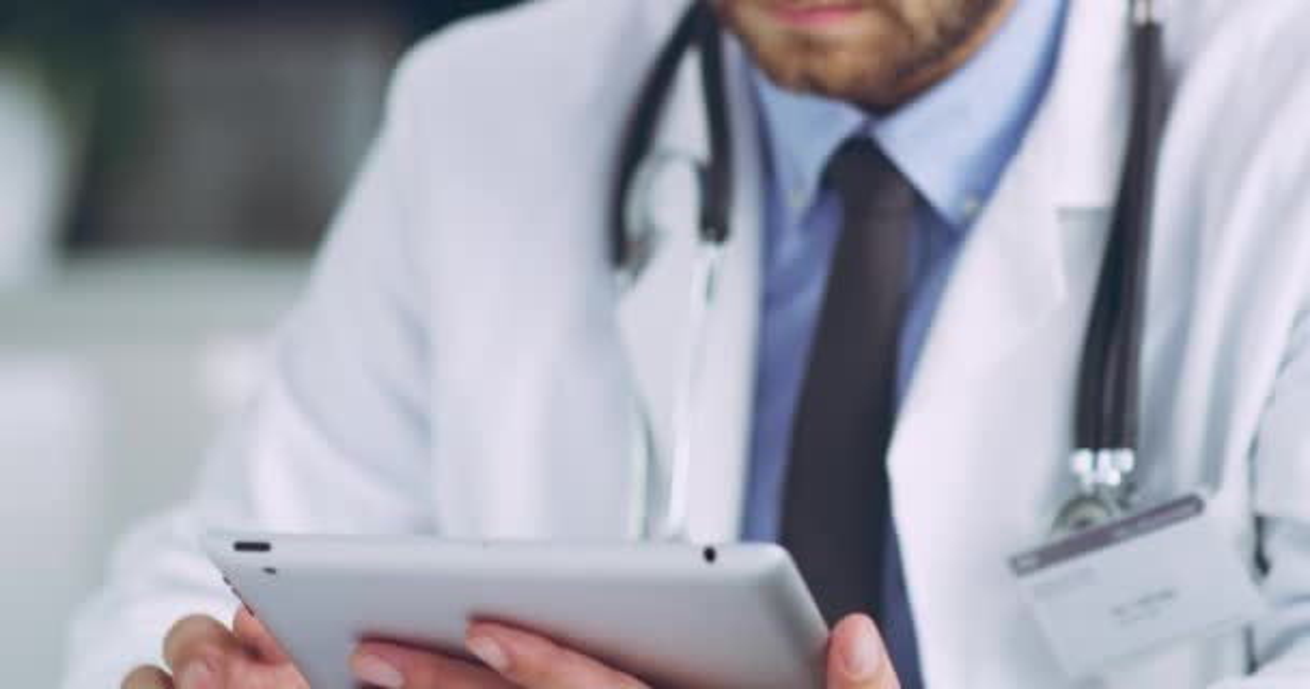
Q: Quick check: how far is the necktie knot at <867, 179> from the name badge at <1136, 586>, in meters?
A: 0.21
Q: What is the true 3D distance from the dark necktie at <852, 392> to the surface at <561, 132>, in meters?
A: 0.20
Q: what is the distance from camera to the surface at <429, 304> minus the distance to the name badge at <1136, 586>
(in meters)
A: 0.18
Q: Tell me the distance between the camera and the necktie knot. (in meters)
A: 1.23
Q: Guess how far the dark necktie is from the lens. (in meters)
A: 1.20
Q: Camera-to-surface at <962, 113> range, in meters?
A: 1.23
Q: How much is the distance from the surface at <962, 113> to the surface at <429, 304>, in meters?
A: 0.24
